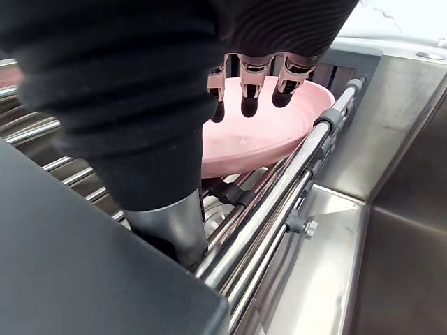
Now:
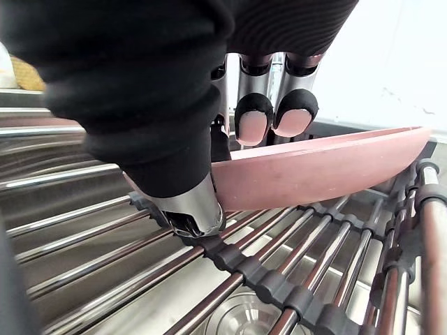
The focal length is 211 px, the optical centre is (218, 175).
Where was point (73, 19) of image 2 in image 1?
on the gripper
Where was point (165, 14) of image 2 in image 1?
on the gripper
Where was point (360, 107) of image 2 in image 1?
hidden
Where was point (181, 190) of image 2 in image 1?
on the gripper
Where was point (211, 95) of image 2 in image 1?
on the gripper
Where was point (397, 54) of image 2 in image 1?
out of view
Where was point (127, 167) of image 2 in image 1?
on the gripper
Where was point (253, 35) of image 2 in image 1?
on the gripper
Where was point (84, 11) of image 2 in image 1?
on the gripper
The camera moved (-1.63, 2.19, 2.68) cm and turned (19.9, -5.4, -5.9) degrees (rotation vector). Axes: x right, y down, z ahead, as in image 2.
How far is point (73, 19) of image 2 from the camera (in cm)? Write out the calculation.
Same point in image 1: it moves with the camera, so can't triangulate
Estimated depth ≈ 3.6 cm
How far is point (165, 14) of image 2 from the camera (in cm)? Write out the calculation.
Same point in image 1: it moves with the camera, so can't triangulate
Estimated depth ≈ 4.0 cm
